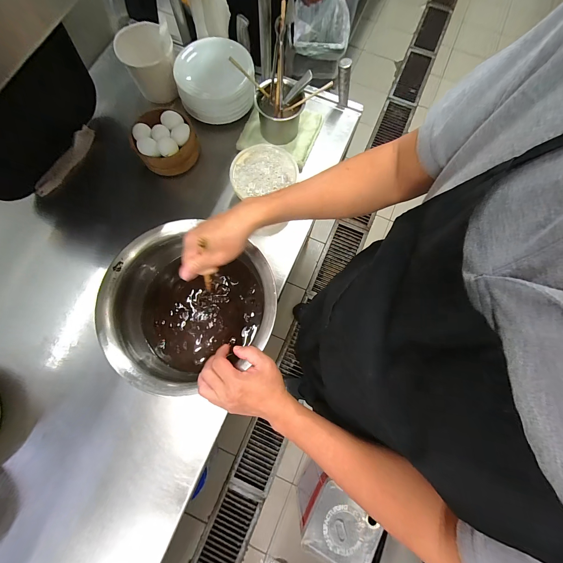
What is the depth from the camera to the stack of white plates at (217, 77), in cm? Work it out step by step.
Edges: (214, 37), (214, 125)
True size across the line of sight ≈ 21.7 cm
Size in pixels = 125 − 37 = 88 px
Focal length ≈ 250 px
Distance = focal length × true size ÷ size in pixels = 250 × 21.7 ÷ 88 = 61.6 cm
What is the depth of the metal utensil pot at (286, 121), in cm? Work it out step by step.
Edges: (284, 78), (284, 145)
True size across the line of sight ≈ 16.4 cm
Size in pixels = 145 − 78 = 67 px
Distance = focal length × true size ÷ size in pixels = 250 × 16.4 ÷ 67 = 61.2 cm
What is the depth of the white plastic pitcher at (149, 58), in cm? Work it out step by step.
Edges: (149, 22), (150, 102)
True size across the line of sight ≈ 20.1 cm
Size in pixels = √((150 − 149)² + (102 − 22)²) = 80 px
Distance = focal length × true size ÷ size in pixels = 250 × 20.1 ÷ 80 = 62.8 cm
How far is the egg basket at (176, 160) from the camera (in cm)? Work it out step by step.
Edges: (129, 142), (199, 142)
True size across the line of sight ≈ 17.2 cm
Size in pixels = 199 − 129 = 70 px
Distance = focal length × true size ÷ size in pixels = 250 × 17.2 ÷ 70 = 61.4 cm
